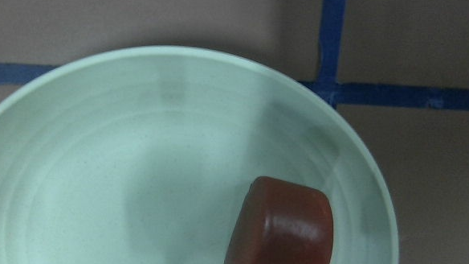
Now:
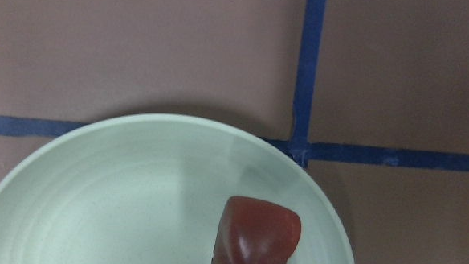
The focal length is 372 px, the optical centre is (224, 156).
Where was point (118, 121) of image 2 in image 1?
[107, 56]
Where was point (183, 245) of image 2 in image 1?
[192, 209]
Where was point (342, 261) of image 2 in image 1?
[380, 222]
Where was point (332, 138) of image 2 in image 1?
[366, 77]
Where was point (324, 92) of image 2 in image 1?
[357, 21]
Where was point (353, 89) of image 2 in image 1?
[392, 16]
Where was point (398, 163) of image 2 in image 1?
[443, 106]
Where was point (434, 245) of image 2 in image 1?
out of view
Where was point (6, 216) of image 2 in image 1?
out of view
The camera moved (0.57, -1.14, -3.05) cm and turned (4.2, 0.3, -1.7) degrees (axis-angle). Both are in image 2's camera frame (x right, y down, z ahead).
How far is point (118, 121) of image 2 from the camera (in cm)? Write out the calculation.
In image 1: (107, 56)
Lens distortion: small
Without the rotation = (107, 56) rotated by (-4.2, -0.3, 1.7) degrees = (109, 81)
Shift in y = 81 - 121 = -40 px
Pixels from centre = 81 - 156 = -75 px
Depth = (focal length × move down - pixels from centre × move ahead) / shift = (372 × (-1.14) - (-75) × (-3.05)) / (-40) = (-424.08 - 228.75) / (-40) = -652.83 / (-40) = 16.3 cm
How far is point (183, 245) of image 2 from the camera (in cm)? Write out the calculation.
In image 1: (192, 209)
Lens distortion: small
Without the rotation = (192, 209) rotated by (-4.2, -0.3, 1.7) degrees = (188, 236)
Shift in y = 236 - 245 = -9 px, too small to triangulate
Depth by eye ≈ 20.5 cm
